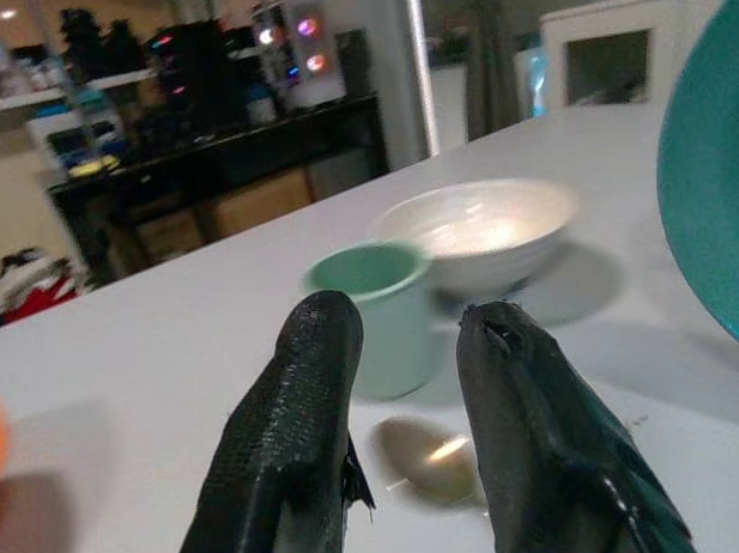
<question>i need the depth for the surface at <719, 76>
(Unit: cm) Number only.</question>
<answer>24.8</answer>
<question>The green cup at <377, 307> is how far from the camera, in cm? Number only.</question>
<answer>28.3</answer>
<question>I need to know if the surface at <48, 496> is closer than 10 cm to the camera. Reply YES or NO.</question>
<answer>NO</answer>
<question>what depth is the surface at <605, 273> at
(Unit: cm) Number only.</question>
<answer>39.9</answer>
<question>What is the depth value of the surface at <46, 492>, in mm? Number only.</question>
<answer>306</answer>
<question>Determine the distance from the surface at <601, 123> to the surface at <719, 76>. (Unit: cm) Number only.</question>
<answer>66.4</answer>
